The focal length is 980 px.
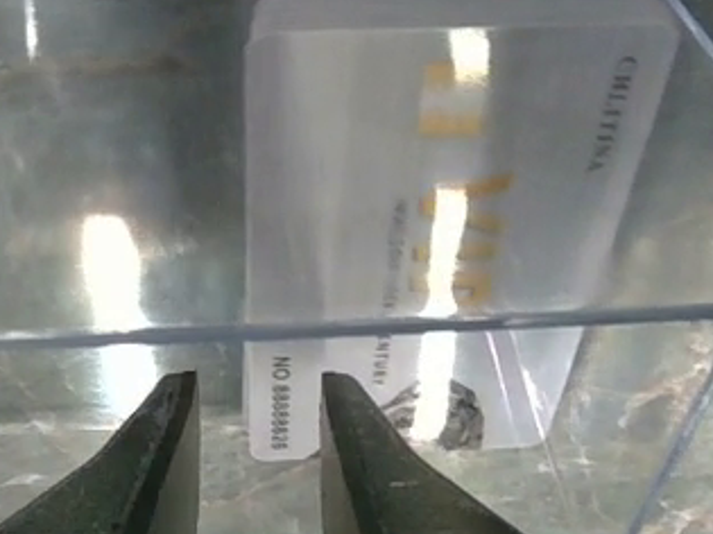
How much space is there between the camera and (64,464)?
192 millimetres

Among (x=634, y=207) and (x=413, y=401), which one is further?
(x=413, y=401)

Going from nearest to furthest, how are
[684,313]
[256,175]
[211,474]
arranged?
[256,175], [684,313], [211,474]

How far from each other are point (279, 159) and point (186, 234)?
20mm

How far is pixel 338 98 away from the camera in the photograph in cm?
13.8

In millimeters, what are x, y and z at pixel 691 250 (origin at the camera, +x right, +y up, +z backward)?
(55, 3, -168)

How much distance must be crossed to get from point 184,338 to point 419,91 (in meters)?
0.057

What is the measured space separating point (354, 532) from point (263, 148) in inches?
2.54

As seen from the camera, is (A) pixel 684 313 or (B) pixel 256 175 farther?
(A) pixel 684 313

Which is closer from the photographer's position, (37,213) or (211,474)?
(37,213)

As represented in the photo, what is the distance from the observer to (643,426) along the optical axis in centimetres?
20.5

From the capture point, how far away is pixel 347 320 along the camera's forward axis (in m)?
0.165

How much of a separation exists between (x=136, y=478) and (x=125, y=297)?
65mm

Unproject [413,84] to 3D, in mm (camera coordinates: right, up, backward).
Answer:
(7, 25, -137)

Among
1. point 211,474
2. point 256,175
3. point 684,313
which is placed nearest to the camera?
point 256,175

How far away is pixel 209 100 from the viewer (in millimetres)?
136

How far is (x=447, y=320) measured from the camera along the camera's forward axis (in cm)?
16.5

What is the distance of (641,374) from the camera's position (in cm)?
19.3

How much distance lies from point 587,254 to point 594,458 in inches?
2.54

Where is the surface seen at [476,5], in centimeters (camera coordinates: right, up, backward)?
(1.5, 3.4, -13.1)

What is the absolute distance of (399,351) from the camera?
173mm

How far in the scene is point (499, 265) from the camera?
162 millimetres

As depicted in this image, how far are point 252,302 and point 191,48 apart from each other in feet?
0.158
